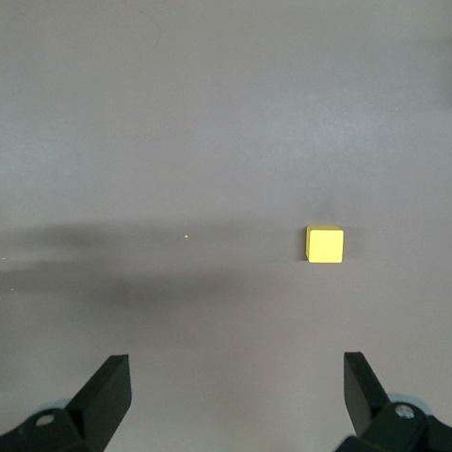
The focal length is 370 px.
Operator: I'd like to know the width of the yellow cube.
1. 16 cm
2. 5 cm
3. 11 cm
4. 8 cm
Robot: 2.
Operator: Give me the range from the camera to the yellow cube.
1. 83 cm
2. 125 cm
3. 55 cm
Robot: 3.
